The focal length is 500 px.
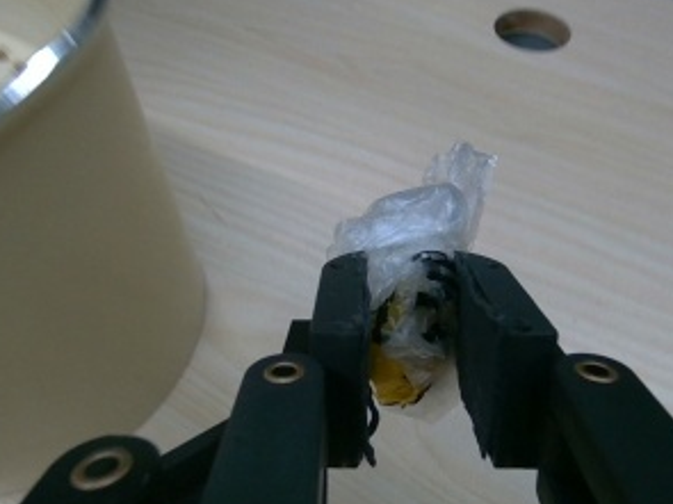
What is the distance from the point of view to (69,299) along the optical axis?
0.440 ft

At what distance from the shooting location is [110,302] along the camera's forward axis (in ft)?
0.48

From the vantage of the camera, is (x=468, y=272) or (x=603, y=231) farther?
(x=603, y=231)

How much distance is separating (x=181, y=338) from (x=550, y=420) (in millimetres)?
151

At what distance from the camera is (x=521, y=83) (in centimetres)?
28.7

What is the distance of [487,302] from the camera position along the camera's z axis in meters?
0.08

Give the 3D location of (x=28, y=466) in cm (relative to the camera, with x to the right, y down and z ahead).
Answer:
(-10.0, 7.0, 16.5)

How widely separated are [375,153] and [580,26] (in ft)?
0.59

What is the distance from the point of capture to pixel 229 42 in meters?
0.33

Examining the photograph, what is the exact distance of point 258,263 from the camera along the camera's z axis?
22.7 cm

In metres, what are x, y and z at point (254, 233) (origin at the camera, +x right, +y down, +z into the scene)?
(-0.038, -0.009, 0.236)

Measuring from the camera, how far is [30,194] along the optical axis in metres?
0.11

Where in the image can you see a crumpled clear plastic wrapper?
(414, 215)

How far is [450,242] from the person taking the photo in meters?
0.12

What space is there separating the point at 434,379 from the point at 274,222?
144 millimetres

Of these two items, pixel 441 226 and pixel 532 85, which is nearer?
pixel 441 226

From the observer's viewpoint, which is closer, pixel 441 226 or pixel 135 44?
pixel 441 226

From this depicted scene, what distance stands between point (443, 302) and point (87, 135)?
3.54 inches
